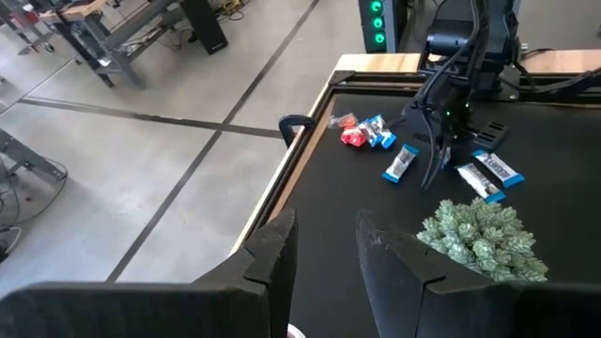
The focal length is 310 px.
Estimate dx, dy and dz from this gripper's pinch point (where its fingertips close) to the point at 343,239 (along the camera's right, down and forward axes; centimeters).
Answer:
(6.6, 10.9, 45.8)

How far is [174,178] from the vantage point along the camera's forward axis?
221.2 cm

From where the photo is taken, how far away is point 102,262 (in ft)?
6.22

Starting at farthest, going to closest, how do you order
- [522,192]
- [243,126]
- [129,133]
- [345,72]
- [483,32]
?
[129,133]
[243,126]
[345,72]
[522,192]
[483,32]

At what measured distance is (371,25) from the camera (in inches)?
86.03

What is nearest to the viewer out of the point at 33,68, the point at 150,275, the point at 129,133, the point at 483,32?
the point at 483,32

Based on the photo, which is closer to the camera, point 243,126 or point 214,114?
point 243,126

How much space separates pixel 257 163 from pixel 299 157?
4.419 feet

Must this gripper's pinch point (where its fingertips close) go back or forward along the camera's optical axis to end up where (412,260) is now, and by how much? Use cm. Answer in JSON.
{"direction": "back", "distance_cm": 4.2}

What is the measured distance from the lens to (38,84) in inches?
169.80

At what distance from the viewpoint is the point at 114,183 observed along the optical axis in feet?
7.82

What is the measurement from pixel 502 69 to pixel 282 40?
9.007 ft

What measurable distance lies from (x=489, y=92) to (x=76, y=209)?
275.2 cm

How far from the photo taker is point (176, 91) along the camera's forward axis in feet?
9.99

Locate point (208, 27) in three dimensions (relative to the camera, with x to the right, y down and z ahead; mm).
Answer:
(-996, -1517, 3188)

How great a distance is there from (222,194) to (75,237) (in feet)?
3.74

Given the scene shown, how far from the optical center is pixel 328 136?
745 millimetres

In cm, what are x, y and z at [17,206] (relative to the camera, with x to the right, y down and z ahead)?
(-239.3, 29.2, 252.4)

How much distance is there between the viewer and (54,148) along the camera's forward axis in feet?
9.88

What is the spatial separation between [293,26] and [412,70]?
2.71m

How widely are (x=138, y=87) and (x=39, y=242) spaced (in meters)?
1.85

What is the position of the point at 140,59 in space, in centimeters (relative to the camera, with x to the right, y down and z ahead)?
(-202.7, -139.8, 377.0)

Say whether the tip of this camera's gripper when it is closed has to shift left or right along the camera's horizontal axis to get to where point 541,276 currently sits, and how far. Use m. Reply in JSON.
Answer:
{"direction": "right", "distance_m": 0.264}

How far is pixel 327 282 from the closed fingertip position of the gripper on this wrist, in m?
0.45

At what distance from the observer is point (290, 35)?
307.0 centimetres

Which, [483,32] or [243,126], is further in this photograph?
[243,126]

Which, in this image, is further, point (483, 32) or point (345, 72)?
point (345, 72)
